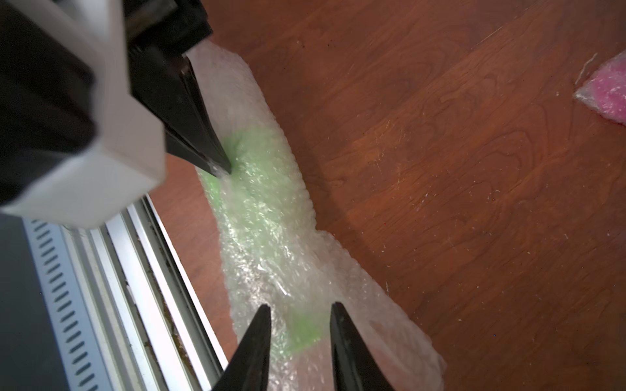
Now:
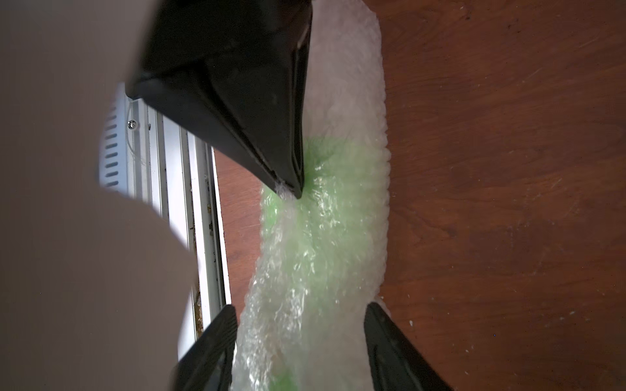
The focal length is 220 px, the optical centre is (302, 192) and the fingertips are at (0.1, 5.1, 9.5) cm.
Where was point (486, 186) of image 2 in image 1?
[352, 141]
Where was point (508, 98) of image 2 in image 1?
[344, 85]
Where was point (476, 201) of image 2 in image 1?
[350, 153]
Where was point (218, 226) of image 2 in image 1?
[174, 259]
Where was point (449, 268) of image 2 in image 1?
[352, 202]
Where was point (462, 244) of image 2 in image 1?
[353, 183]
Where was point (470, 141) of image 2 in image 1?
[333, 118]
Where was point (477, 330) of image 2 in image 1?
[383, 234]
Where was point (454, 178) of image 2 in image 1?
[332, 144]
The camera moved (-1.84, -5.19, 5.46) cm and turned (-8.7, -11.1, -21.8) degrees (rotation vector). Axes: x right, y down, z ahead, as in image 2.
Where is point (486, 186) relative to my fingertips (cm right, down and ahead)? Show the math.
In image 1: (352, 141)
Lens distortion: small
With the camera's turn undone = (352, 141) rotated by (8.7, 11.1, 21.8) degrees = (426, 134)
Disparity in x = 426 - 486 = -60 px
Pixels from centre = 426 - 302 = 124 px
Depth = (focal length * move right - pixels from centre * move ahead) / disparity = (220 * (-1.84) - 124 * 5.46) / (-60) = (-404.8 - 677.04) / (-60) = -1081.84 / (-60) = 18.0 cm
Right of the camera: about 15.2 cm
Down from the camera: about -0.4 cm
From the fingertips = (right, down, depth) - fingertips = (15.2, -0.4, 18.0) - (0.1, 5.1, 9.5) = (15.1, -5.5, 8.5) cm
Would closing now pinch that exact spot? no
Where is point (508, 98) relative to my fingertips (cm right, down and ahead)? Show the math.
In image 1: (344, 85)
Lens distortion: small, but non-square pixels can throw off triangulation
Estimated depth: about 17.5 cm
Right of the camera: about 16.5 cm
Down from the camera: about -7.0 cm
From the fingertips = (right, down, depth) - fingertips = (16.5, -7.0, 17.5) - (0.1, 5.1, 9.5) = (16.4, -12.1, 8.0) cm
Would closing now pinch that exact spot? no
